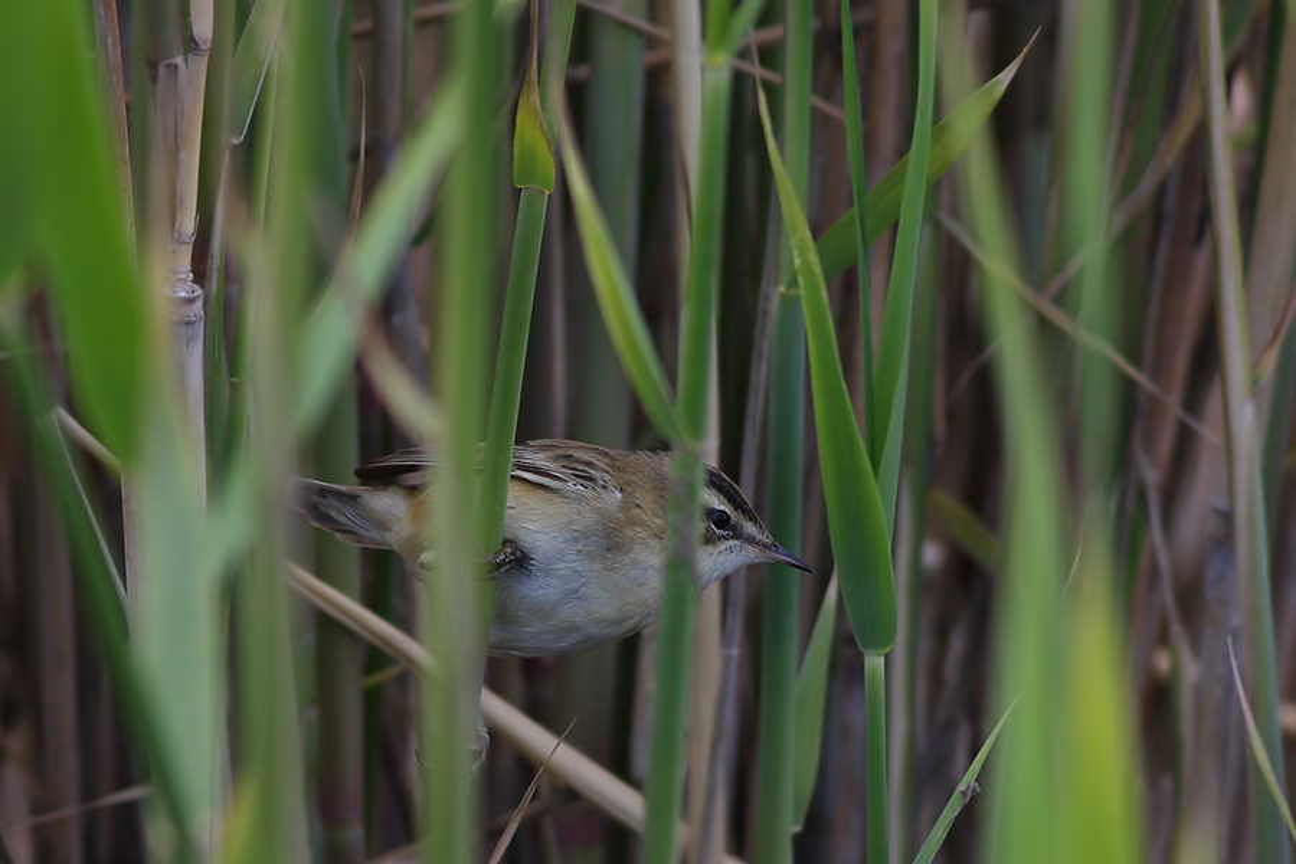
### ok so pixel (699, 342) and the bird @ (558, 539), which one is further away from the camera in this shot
That's the bird @ (558, 539).

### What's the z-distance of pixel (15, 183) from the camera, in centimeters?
About 26.6 centimeters from the camera.

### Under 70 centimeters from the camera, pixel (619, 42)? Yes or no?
Yes.

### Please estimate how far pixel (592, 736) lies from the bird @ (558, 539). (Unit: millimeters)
Roughly 98 millimeters.

